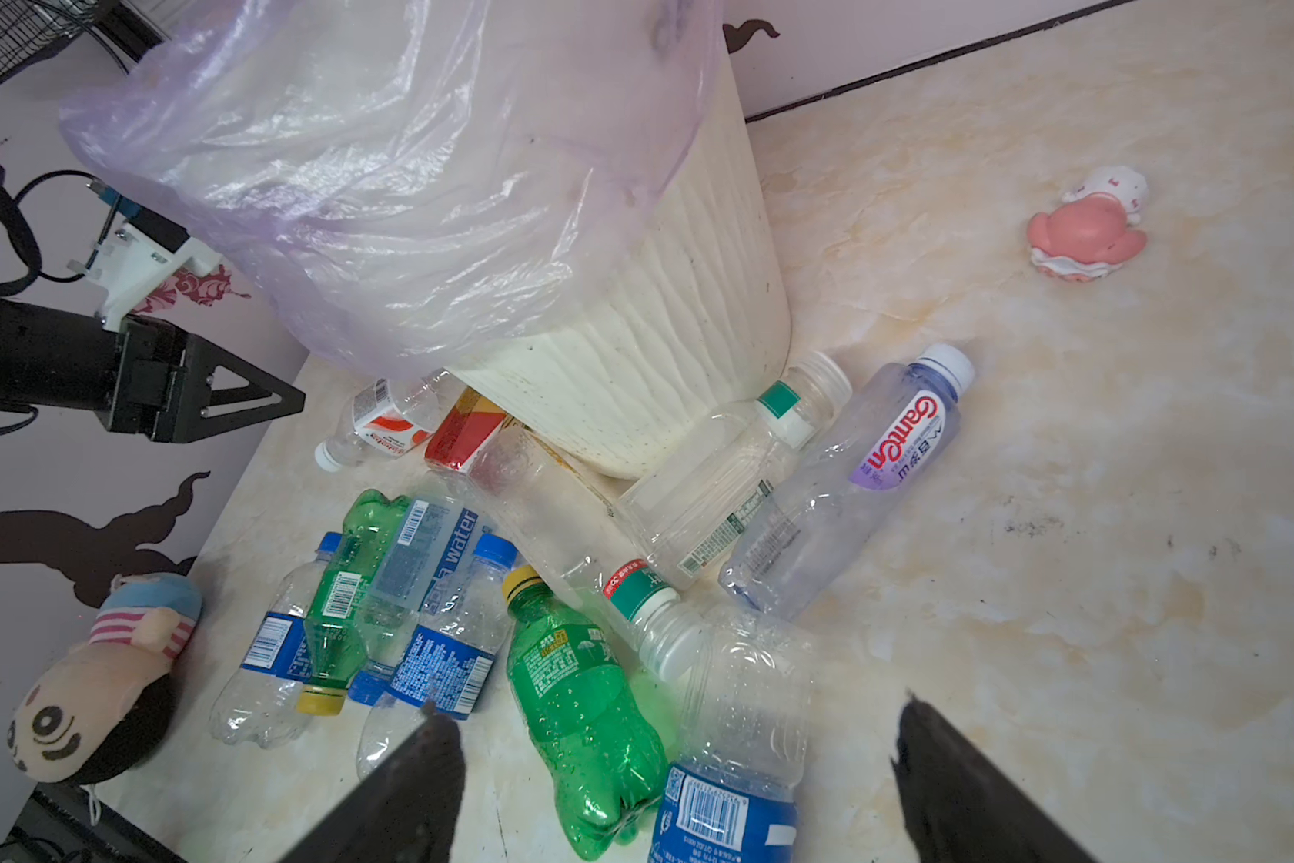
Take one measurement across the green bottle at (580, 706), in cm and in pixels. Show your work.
Physical size ~ 5.9 cm
Edges: (528, 725), (630, 688)
Size in the image = sqrt((630 - 528)**2 + (725 - 688)**2) = 109 px
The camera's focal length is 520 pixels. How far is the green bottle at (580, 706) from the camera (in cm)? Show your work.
Distance = focal length * physical size / size in the image = 520 * 5.9 / 109 = 28.1 cm
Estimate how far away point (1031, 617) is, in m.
0.263
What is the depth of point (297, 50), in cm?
14.0
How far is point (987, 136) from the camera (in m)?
0.411
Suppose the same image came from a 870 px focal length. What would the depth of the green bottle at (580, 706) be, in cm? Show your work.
Distance = focal length * physical size / size in the image = 870 * 5.9 / 109 = 47.1 cm
